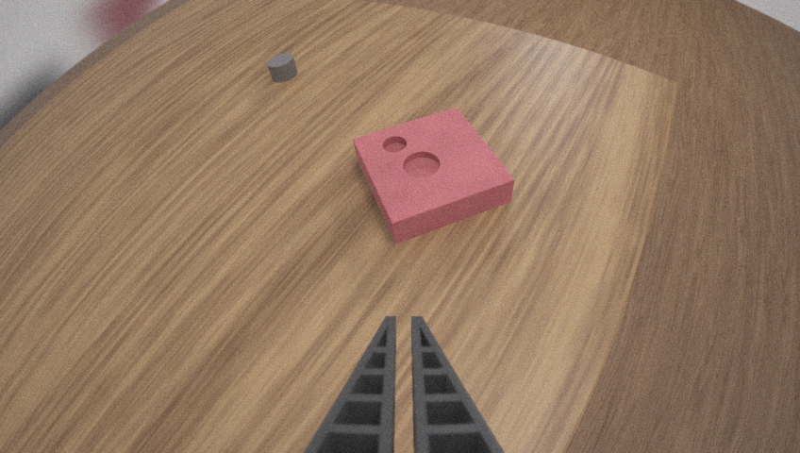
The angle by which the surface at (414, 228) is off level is 90 deg.
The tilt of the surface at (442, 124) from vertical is 90 deg.
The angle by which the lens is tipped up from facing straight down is 37 deg.
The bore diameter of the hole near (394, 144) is 0.018 m.
